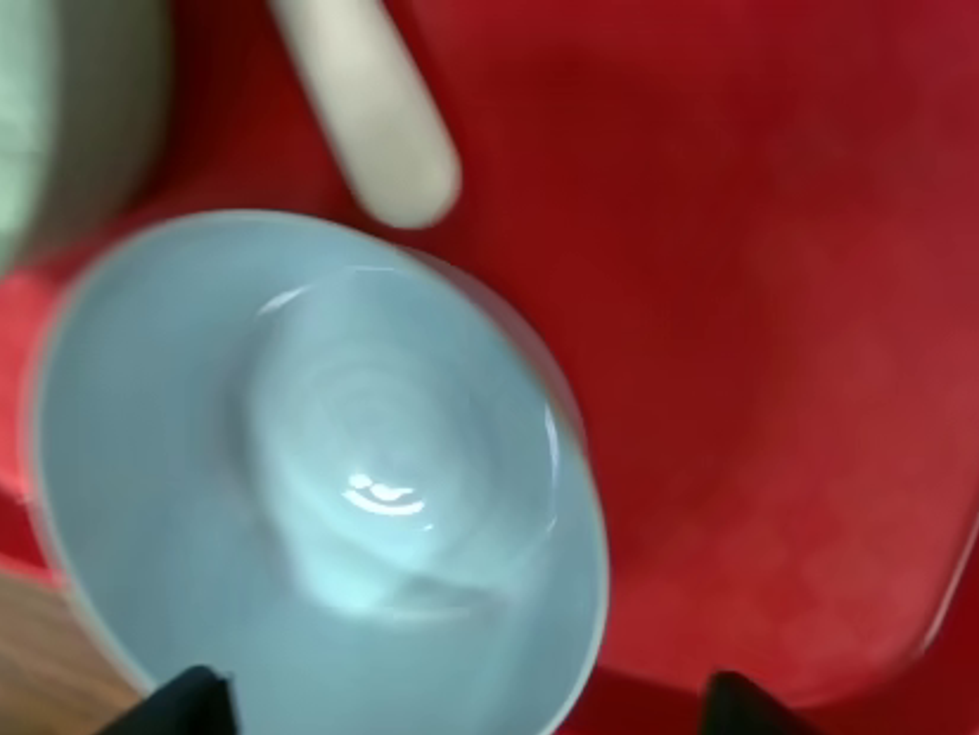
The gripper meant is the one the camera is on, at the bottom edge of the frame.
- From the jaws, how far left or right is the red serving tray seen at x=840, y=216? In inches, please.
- right by 2.6 in
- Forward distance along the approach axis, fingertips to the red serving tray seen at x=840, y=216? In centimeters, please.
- 6.8 cm
